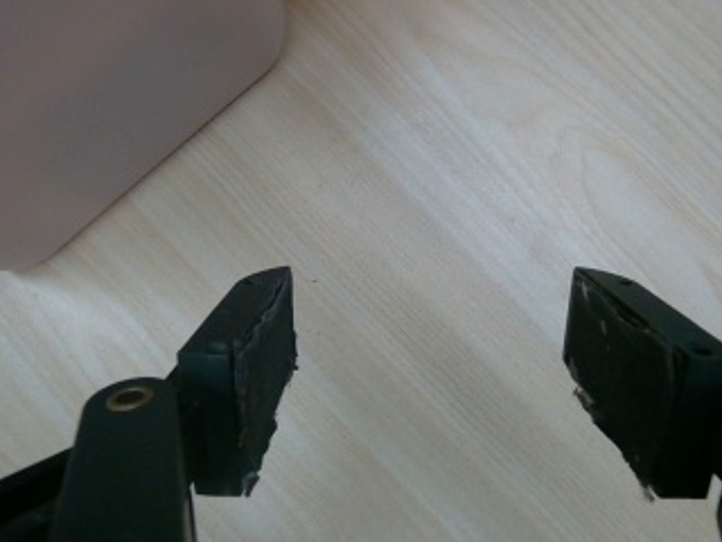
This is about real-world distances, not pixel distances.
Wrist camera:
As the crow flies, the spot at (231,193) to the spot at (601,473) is 7.2 inches.
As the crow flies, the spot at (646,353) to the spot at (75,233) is 7.5 inches.
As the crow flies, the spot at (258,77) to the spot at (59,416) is 5.8 inches.
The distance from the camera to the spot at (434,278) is 7.6 inches.
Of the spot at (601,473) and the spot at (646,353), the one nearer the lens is the spot at (646,353).
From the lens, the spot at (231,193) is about 7.7 inches away.
